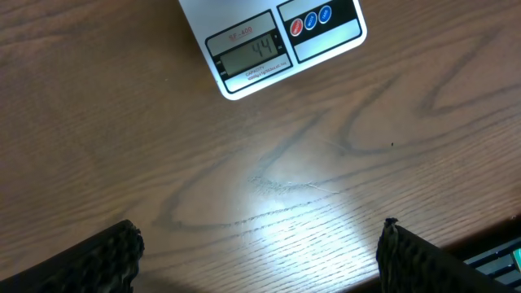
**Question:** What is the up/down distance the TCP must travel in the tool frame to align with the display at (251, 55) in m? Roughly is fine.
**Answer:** 0.04 m up.

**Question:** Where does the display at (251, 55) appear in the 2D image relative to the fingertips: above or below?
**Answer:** Above.

